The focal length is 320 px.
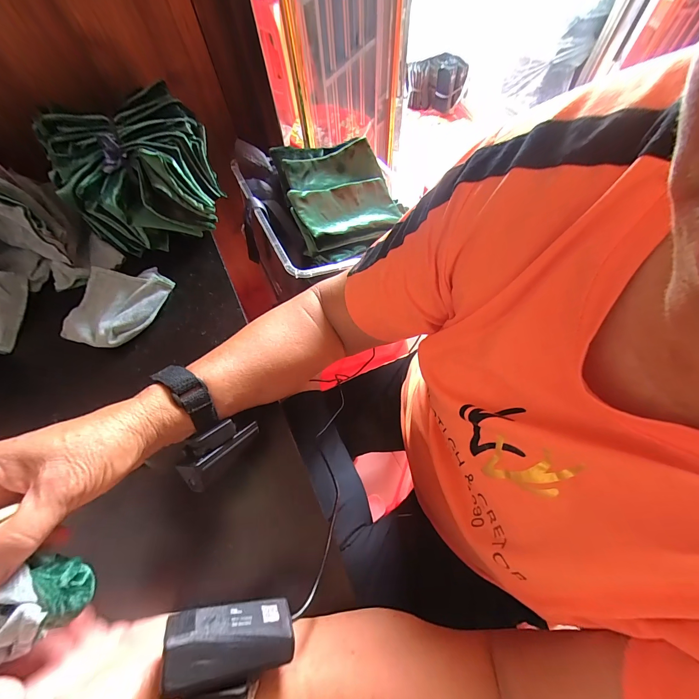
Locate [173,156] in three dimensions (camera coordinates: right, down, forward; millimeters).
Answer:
(-209, -229, 382)

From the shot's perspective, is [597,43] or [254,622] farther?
[597,43]

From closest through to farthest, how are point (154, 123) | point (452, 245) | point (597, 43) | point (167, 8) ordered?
point (452, 245) → point (154, 123) → point (167, 8) → point (597, 43)

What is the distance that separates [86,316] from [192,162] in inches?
9.33

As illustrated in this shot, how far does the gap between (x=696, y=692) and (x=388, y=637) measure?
0.536 feet

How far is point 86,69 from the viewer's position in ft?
1.423

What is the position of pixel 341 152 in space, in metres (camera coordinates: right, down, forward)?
(-0.015, -0.339, 0.554)

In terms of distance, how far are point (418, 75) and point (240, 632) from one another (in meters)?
2.286

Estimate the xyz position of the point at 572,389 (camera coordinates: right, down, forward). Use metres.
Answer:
(0.132, 0.024, 0.191)

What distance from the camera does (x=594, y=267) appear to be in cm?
16.7

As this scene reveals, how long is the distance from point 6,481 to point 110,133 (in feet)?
1.330

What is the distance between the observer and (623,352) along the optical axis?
171mm

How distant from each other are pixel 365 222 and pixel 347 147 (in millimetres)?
178

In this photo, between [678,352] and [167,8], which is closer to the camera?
[678,352]

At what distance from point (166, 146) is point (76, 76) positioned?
0.197 m

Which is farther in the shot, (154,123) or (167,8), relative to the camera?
(167,8)

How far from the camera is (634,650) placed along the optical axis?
6.56 inches

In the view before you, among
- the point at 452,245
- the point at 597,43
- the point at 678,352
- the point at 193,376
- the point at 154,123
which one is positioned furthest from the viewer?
the point at 597,43

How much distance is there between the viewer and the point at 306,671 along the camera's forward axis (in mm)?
201

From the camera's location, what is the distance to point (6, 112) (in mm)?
408

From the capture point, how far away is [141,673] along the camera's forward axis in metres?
0.180

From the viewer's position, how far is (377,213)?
500 millimetres

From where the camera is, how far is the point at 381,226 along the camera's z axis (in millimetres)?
489
